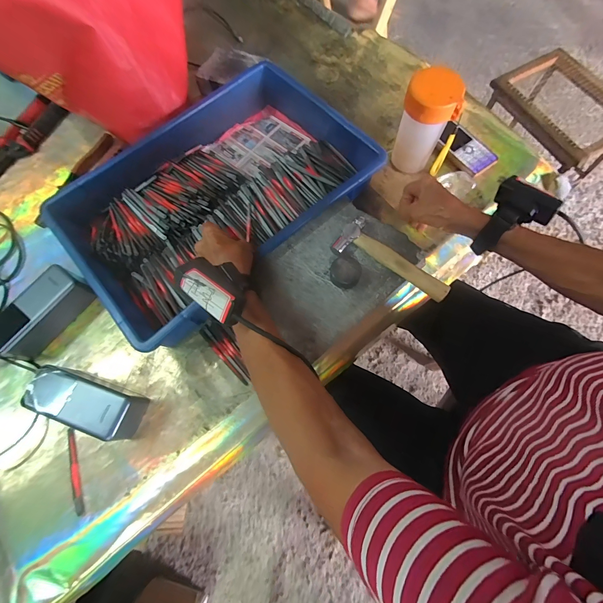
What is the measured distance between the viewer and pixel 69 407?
362mm

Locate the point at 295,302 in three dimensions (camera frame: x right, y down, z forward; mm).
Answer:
(-7, 2, 387)

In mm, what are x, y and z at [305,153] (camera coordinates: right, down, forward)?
(6, -228, 473)

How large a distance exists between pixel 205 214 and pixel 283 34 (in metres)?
0.46

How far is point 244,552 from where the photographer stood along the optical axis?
0.78 meters

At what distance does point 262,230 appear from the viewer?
1.489 feet

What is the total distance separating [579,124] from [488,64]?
0.45 m

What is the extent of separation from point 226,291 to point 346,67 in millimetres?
571

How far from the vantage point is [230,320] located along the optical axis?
0.901ft

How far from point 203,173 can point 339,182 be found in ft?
0.71

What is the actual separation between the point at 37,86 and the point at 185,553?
1.04 meters

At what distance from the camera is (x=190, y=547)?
0.80 metres

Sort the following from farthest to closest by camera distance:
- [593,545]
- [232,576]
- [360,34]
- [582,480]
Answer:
[232,576]
[360,34]
[582,480]
[593,545]

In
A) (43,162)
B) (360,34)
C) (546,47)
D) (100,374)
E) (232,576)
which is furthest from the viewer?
(546,47)

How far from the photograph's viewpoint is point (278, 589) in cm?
75.9

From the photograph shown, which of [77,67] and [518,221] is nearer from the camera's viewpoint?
[518,221]

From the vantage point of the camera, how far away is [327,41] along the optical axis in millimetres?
622

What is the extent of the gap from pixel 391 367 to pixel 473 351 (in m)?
0.49

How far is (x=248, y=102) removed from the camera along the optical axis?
543mm

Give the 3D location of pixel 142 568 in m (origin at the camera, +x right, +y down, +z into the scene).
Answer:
(-0.388, 0.650, 0.744)

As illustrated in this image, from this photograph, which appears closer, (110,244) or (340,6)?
(110,244)

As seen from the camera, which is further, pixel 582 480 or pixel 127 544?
pixel 127 544

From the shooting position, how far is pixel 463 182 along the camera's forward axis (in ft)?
1.54
